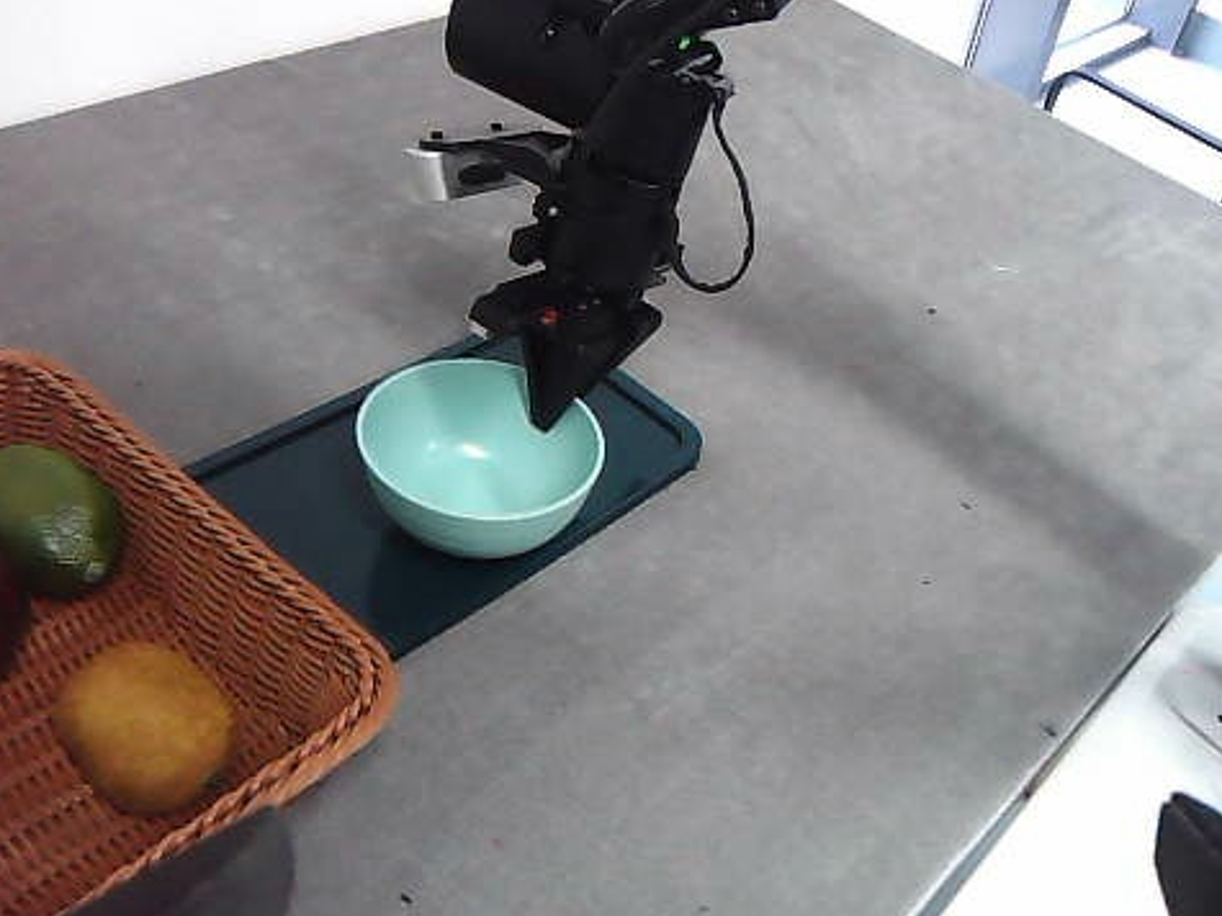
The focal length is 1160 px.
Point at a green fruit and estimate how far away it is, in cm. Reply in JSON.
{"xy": [32, 500], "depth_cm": 50.4}
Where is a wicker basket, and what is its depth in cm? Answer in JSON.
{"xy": [3, 840], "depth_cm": 45.6}
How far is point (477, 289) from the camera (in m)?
0.764
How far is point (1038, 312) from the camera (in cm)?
86.3
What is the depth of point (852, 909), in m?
0.508
